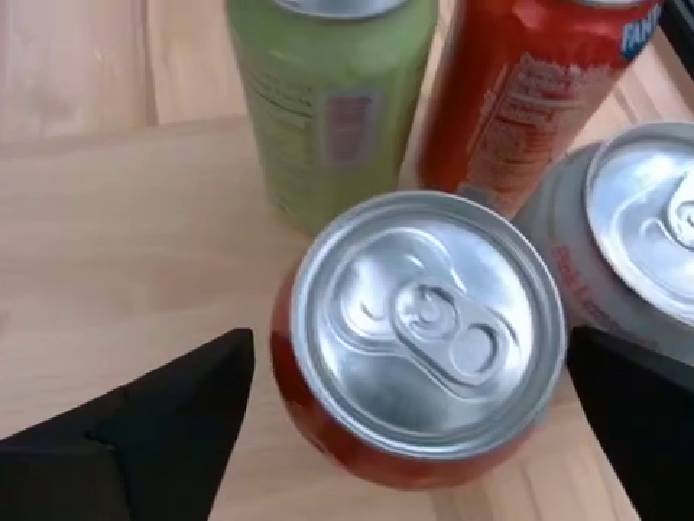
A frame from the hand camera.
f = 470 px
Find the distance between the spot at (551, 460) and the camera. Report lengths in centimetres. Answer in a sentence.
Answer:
The spot at (551, 460) is at a depth of 23.8 centimetres.
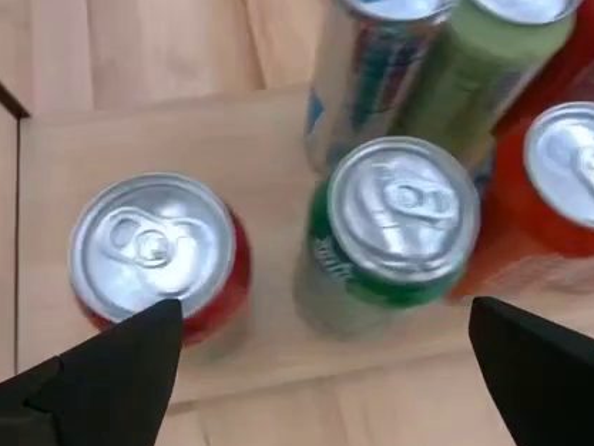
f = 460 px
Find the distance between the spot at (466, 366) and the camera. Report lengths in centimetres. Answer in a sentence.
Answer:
The spot at (466, 366) is at a depth of 30.8 centimetres.
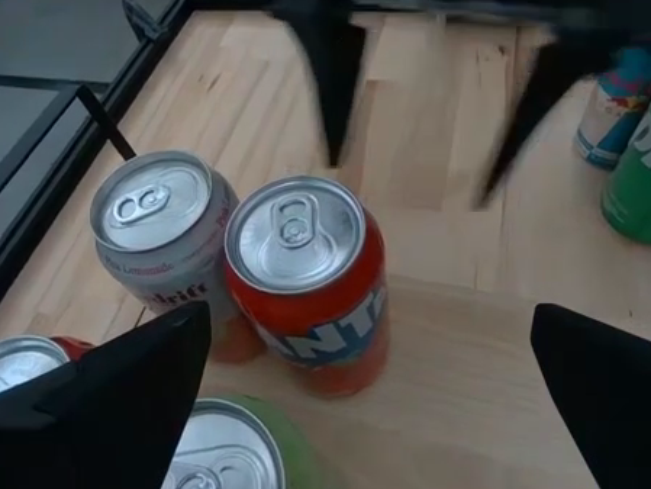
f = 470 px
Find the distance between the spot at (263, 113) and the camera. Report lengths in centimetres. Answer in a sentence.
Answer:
The spot at (263, 113) is at a depth of 46.4 centimetres.
